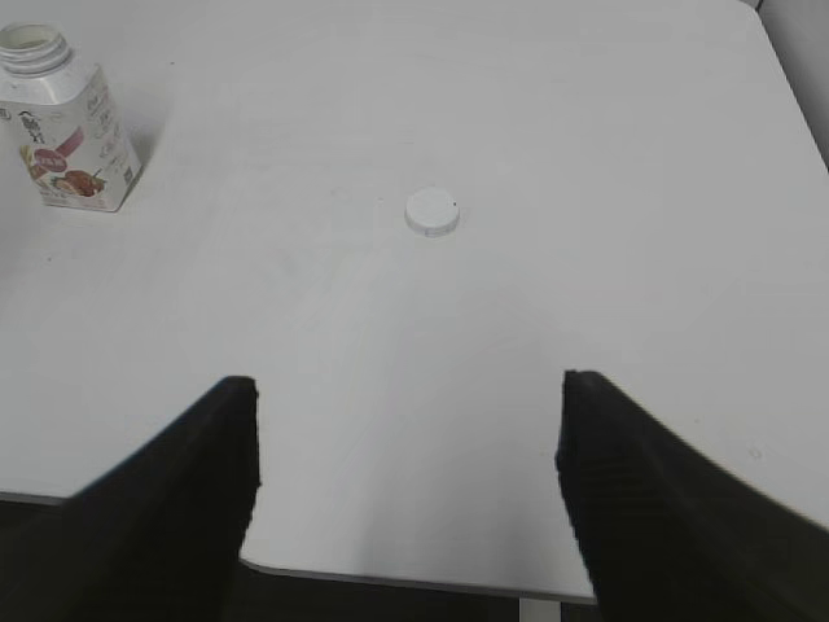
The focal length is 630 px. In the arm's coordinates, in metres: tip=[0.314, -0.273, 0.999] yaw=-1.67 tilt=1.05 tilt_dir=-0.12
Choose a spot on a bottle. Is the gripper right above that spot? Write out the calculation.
Bottle: pixel (64, 122)
Where the gripper would land: (387, 620)
Error right in the image ≈ -0.206 m
Error up in the image ≈ 0.272 m
Image right, in the arm's axes = (cos(yaw), sin(yaw)) = (cos(-1.67), sin(-1.67)) = (-0.099, -0.995)
Image up, in the arm's axes = (-sin(yaw), cos(yaw)) = (0.995, -0.099)
Move = error right × image right + error up × image up = -0.206 × (-0.099, -0.995) + 0.272 × (0.995, -0.099) = (0.291, 0.178) m
Target = tip + move = (0.314, -0.273) + (0.291, 0.178) = (0.605, -0.095) m
Distance to move = √(0.291² + 0.178²) = 0.341 m
Lined up (within 0.02 m)? 0.341 ≥ 0.02, so no
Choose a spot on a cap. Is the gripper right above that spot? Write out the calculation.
Cap: pixel (431, 211)
Where the gripper would land: (387, 620)
Error right in the image ≈ 0.030 m
Error up in the image ≈ 0.265 m
Image right, in the arm's axes = (cos(yaw), sin(yaw)) = (cos(-1.67), sin(-1.67)) = (-0.099, -0.995)
Image up, in the arm's axes = (-sin(yaw), cos(yaw)) = (0.995, -0.099)
Move = error right × image right + error up × image up = 0.030 × (-0.099, -0.995) + 0.265 × (0.995, -0.099) = (0.261, -0.056) m
Target = tip + move = (0.314, -0.273) + (0.261, -0.056) = (0.575, -0.329) m
Distance to move = √(0.261² + (-0.056)²) = 0.267 m
Lined up (within 0.02 m)? 0.267 ≥ 0.02, so no
